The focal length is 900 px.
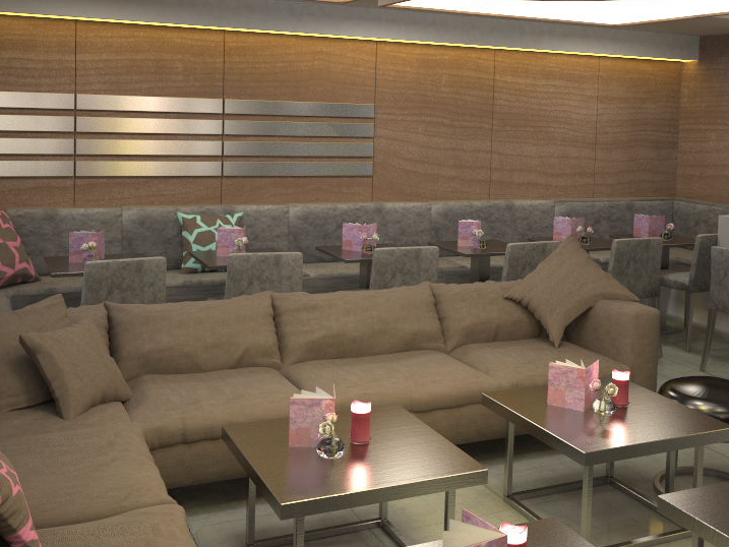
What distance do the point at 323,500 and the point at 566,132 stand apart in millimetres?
4907

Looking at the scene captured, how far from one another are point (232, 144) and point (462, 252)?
168cm

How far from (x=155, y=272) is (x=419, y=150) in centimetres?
263

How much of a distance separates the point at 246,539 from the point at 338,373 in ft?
2.75

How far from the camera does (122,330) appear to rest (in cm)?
371

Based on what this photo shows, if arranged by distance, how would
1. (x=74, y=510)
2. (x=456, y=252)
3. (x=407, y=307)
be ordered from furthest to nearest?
(x=456, y=252), (x=407, y=307), (x=74, y=510)

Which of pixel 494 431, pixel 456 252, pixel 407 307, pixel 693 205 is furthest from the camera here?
pixel 693 205

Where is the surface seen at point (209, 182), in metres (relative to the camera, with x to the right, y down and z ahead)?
(-1.00, -0.59, 5.88)

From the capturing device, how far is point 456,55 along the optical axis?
6.40 metres

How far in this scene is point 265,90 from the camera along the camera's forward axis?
5904mm

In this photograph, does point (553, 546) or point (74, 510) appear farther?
point (74, 510)

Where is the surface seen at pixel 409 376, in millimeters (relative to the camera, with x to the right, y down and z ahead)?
(187, 421, 3784)

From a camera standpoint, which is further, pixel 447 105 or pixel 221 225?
pixel 447 105

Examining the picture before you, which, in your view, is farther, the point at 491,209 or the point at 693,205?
the point at 693,205

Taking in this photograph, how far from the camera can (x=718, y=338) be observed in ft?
20.3

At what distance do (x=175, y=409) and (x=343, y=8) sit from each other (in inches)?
132

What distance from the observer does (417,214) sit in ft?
20.7

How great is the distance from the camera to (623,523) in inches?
134

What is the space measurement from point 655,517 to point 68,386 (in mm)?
2195

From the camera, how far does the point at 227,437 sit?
10.1 feet

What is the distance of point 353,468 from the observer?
2.82 meters

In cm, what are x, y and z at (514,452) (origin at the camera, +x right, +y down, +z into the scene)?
(67, 79, 407)

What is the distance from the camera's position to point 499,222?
658 cm
